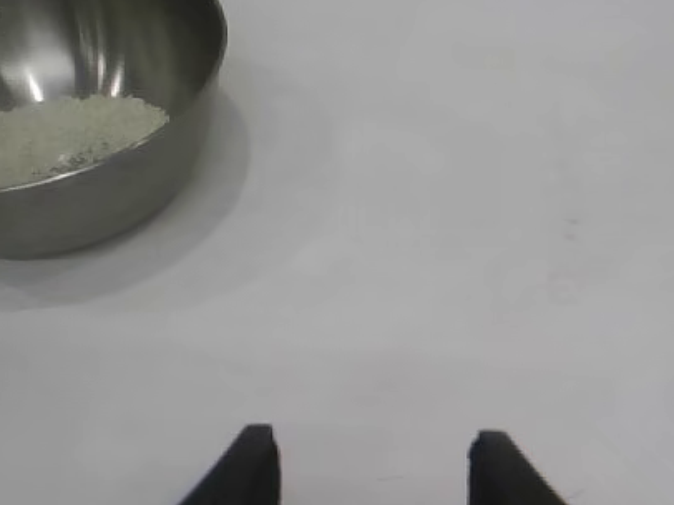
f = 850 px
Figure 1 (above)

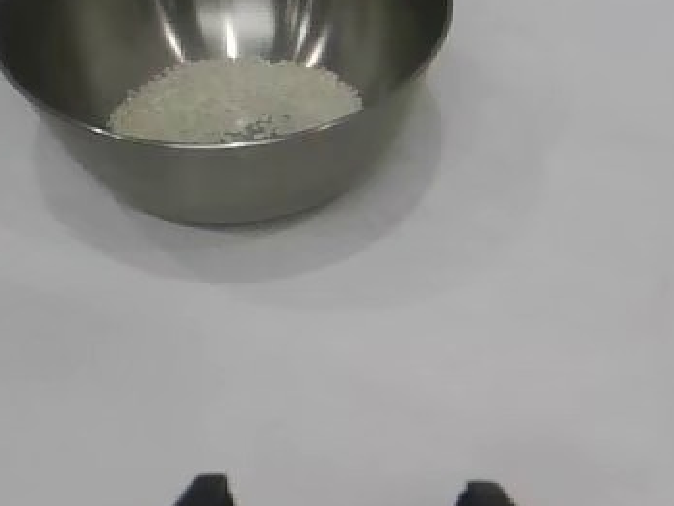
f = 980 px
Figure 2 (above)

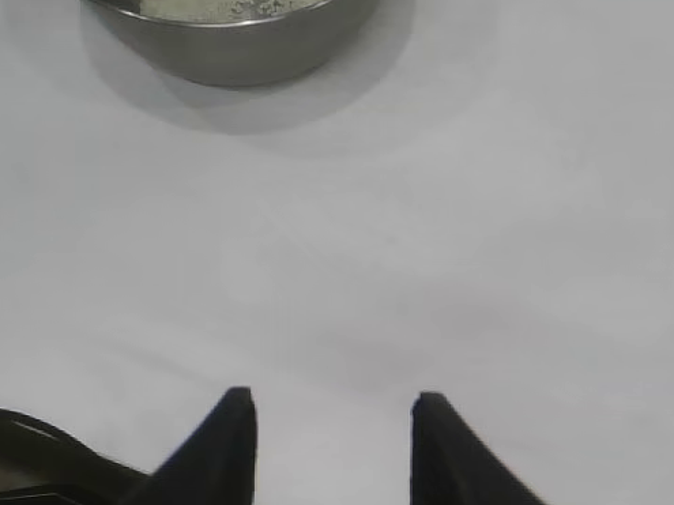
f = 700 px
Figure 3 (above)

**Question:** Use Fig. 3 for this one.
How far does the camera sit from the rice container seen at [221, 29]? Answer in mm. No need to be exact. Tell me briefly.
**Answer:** It's roughly 283 millimeters from the lens.

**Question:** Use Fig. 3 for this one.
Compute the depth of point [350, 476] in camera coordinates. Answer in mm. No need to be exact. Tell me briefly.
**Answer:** Somewhere near 267 millimeters.

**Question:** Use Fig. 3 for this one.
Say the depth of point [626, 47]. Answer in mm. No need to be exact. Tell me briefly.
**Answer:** Close to 366 millimeters.

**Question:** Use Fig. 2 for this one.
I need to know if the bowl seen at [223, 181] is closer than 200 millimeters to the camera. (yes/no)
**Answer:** no

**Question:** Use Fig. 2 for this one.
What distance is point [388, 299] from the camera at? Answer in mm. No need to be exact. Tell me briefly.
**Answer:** Close to 379 millimeters.

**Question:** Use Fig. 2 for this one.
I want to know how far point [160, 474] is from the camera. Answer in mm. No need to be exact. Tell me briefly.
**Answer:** Somewhere near 328 millimeters.

